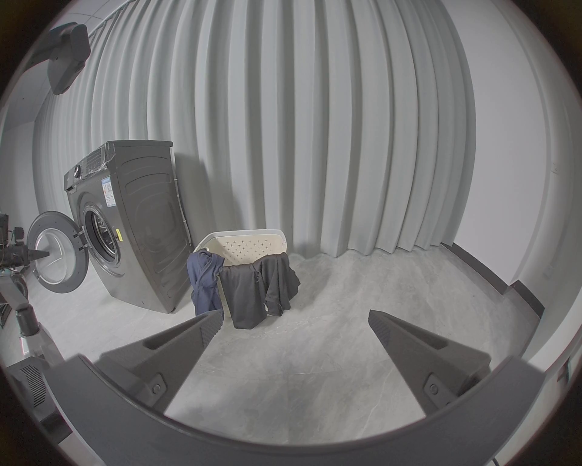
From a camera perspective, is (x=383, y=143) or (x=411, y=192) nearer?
(x=383, y=143)

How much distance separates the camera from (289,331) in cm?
63.4

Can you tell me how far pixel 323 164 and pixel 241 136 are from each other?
0.503m

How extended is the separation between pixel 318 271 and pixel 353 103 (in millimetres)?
1051

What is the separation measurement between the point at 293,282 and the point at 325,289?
0.358 meters

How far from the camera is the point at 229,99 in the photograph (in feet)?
2.390

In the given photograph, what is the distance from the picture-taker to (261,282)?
1.813 ft

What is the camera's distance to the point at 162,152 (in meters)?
0.595

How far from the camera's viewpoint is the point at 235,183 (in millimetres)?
951

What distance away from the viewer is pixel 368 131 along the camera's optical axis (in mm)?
819

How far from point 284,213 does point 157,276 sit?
777 millimetres

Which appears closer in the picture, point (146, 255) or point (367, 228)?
point (146, 255)

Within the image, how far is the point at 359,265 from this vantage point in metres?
1.060

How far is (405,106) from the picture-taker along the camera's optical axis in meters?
0.699

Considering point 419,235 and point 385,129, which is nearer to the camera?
point 385,129

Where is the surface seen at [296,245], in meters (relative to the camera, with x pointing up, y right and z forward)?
(-0.091, 0.038, 1.135)

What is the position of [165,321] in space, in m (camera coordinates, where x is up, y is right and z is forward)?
(-0.461, -0.655, 0.611)
